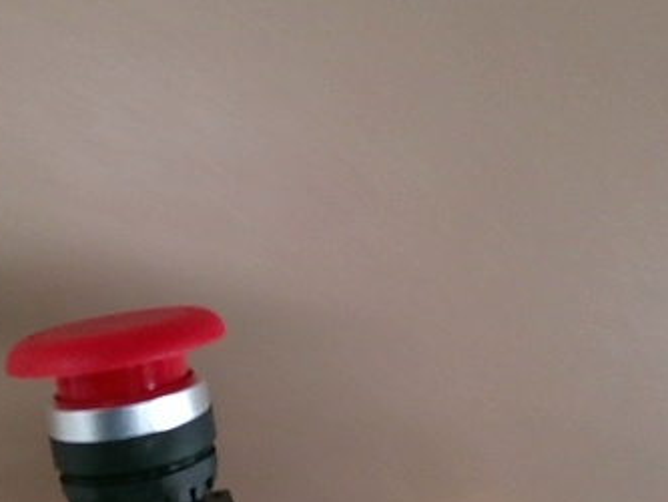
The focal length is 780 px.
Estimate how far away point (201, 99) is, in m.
0.32
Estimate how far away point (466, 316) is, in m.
0.36
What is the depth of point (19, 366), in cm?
14.1
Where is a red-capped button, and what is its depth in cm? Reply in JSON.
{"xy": [127, 356], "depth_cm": 13.4}
